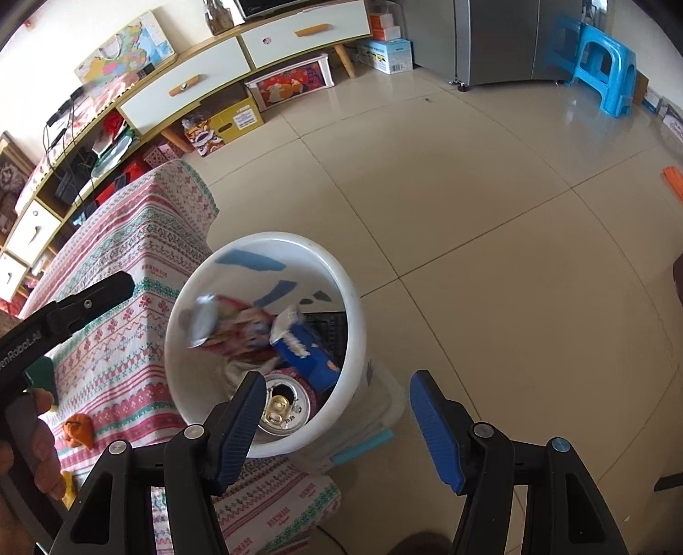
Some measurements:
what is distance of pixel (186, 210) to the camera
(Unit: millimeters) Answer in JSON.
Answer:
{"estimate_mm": 436}
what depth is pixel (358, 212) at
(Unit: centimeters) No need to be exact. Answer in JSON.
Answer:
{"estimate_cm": 63}
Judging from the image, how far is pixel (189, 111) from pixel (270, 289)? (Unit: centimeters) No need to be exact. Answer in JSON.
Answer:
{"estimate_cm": 98}
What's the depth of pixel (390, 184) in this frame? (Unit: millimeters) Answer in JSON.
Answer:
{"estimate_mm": 651}
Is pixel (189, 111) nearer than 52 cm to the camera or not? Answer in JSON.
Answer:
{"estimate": false}
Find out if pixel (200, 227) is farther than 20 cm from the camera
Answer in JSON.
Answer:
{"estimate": true}
